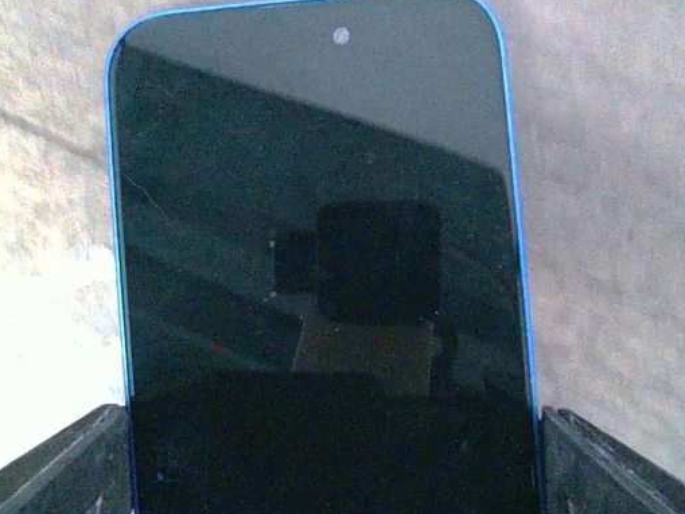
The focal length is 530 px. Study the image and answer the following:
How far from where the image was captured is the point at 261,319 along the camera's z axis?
9.0cm

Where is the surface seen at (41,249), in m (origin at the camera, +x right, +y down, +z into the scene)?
(-0.058, -0.001, 0.099)

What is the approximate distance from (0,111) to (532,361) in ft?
0.356

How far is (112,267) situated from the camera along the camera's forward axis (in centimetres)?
10.0

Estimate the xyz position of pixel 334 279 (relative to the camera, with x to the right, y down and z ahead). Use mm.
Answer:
(-1, 4, 90)

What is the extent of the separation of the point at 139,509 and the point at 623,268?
0.103 metres

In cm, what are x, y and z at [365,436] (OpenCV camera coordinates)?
(0.4, 3.1, 9.0)

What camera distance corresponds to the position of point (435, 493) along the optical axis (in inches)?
3.54

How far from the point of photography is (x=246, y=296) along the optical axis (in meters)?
0.090

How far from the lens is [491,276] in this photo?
0.295ft

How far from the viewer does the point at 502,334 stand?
0.090 meters

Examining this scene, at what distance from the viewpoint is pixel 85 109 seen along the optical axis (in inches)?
3.88

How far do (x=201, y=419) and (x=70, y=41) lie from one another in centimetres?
7.5

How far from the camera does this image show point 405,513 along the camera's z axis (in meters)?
0.090

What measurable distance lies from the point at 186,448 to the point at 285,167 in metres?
0.052

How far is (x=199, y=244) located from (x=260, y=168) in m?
0.017

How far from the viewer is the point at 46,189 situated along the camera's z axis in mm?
98

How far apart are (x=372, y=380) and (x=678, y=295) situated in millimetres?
67
